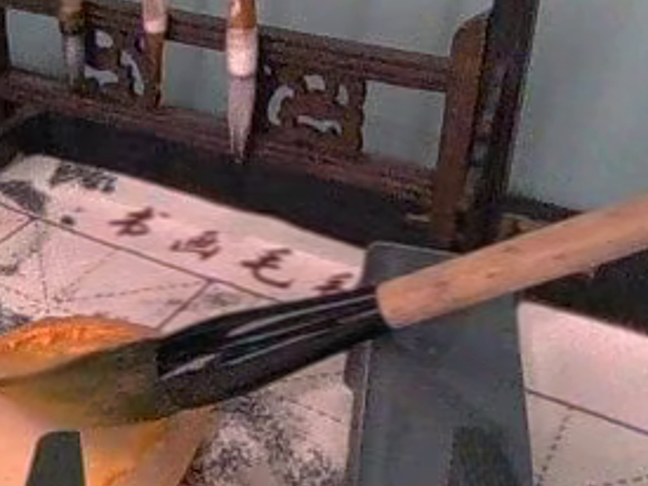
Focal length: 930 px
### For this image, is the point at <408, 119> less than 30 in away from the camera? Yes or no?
Yes.

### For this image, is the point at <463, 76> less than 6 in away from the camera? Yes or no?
No.

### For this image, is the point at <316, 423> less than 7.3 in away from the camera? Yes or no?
No.

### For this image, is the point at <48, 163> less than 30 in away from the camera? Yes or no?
Yes.

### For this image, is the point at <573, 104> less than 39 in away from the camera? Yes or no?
Yes.

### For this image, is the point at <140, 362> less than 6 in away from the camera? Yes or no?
No.

